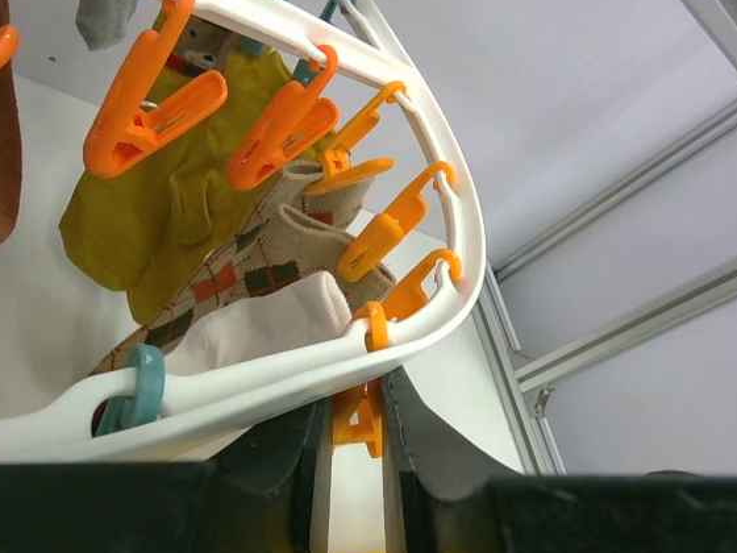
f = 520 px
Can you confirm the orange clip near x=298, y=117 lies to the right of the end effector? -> no
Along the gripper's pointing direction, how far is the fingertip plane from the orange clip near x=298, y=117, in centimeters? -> 11.2
